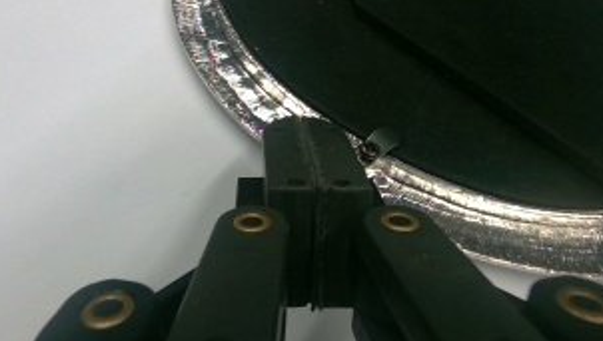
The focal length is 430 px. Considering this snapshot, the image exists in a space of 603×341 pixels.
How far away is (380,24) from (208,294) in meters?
0.089

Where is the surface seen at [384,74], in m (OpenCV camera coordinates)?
(0.021, -0.024, 0.110)

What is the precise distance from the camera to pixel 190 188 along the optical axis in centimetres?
10.6

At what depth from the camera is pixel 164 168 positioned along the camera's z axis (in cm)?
10.7

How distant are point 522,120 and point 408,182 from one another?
3.4 cm

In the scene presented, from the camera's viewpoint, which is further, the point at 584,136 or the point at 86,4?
the point at 86,4

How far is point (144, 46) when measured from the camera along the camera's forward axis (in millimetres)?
125

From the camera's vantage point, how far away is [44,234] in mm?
96

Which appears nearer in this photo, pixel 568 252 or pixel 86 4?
pixel 568 252

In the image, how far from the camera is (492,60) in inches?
4.48

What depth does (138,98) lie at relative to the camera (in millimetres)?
116

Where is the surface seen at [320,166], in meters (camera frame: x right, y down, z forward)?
(0.003, -0.001, 0.082)

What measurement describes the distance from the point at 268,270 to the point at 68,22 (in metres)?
0.110

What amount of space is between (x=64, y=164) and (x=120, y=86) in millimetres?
27

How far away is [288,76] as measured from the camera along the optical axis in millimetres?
106

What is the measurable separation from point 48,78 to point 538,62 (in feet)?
0.432

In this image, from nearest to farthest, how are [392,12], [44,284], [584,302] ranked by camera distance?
[584,302], [44,284], [392,12]

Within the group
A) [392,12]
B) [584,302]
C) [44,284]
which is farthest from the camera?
[392,12]

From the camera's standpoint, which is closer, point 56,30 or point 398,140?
point 398,140

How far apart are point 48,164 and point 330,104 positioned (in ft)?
0.235

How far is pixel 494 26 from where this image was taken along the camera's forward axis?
122 millimetres

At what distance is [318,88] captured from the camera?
105mm

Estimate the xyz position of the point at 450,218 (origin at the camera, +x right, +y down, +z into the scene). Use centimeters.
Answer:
(3.2, 1.0, 9.5)
